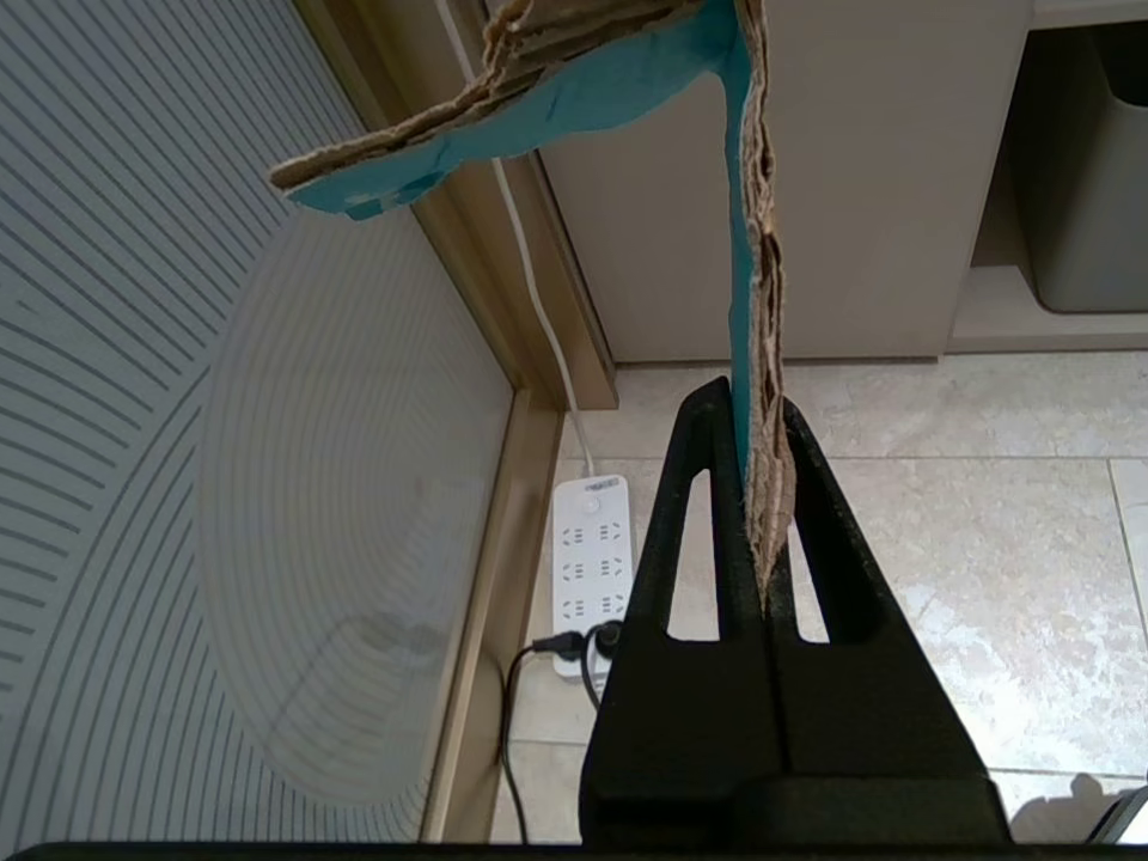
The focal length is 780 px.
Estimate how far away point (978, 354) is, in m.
0.93
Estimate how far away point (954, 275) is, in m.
0.79
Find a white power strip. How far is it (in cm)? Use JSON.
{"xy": [592, 518], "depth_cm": 86.2}
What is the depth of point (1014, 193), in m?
0.98
